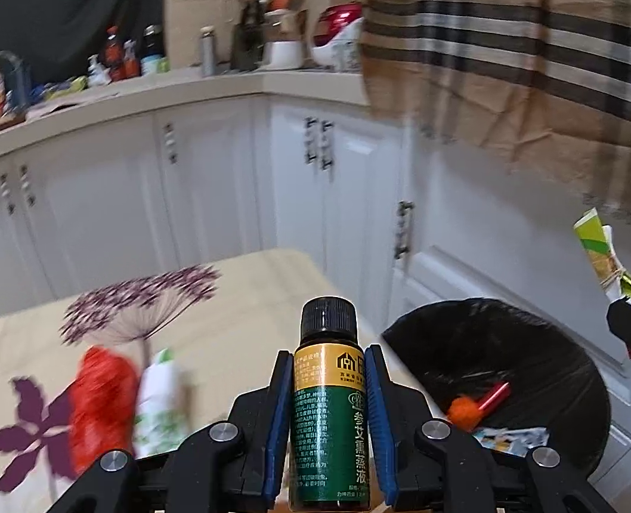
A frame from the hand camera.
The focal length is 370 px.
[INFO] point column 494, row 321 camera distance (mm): 424
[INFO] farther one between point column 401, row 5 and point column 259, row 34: point column 259, row 34
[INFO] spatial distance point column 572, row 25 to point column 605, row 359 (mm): 429
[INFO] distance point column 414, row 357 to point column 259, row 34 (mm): 1289
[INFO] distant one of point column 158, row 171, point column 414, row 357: point column 158, row 171
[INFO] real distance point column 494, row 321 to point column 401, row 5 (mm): 491
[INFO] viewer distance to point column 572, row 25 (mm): 259
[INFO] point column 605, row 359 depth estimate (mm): 375
